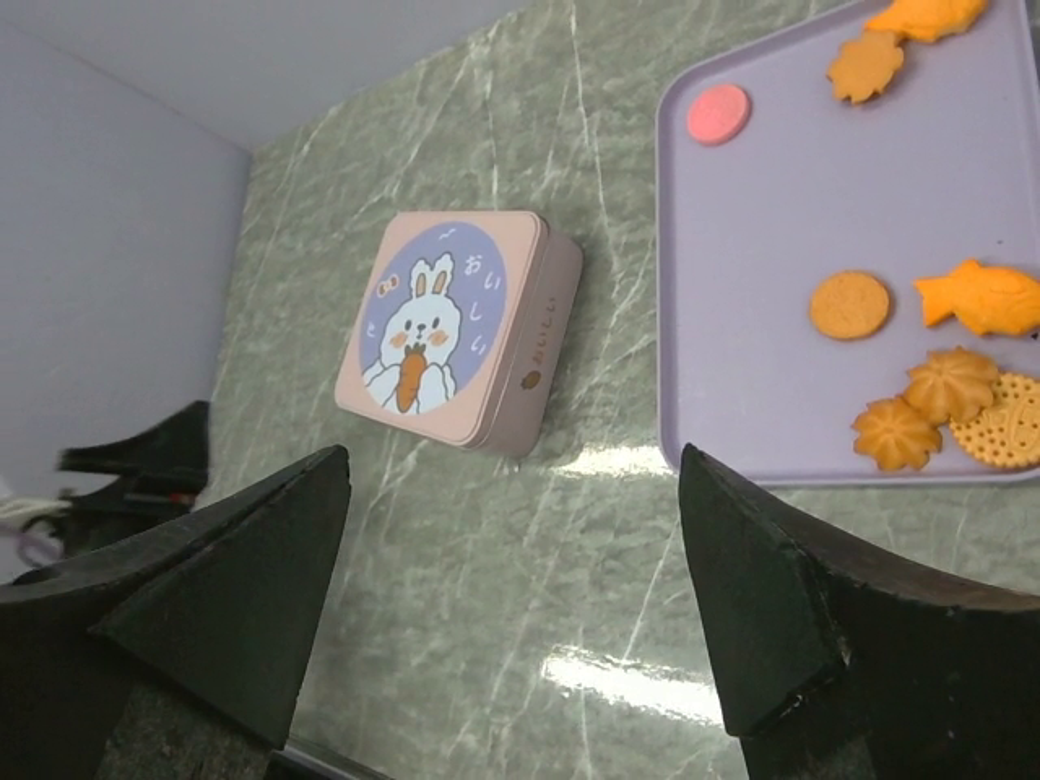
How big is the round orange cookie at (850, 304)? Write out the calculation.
Physical span: about 4.1 cm
Edges: (850, 270), (850, 338)
Span in pixels = 338 - 270 = 68 px
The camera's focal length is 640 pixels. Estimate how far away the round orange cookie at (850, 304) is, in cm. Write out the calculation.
Depth = focal length * physical span / span in pixels = 640 * 4.1 / 68 = 38.6 cm
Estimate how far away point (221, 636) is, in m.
0.092
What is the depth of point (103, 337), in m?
0.751
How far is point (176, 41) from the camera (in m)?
0.712
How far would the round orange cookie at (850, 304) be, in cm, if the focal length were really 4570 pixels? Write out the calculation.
Depth = focal length * physical span / span in pixels = 4570 * 4.1 / 68 = 275.5 cm
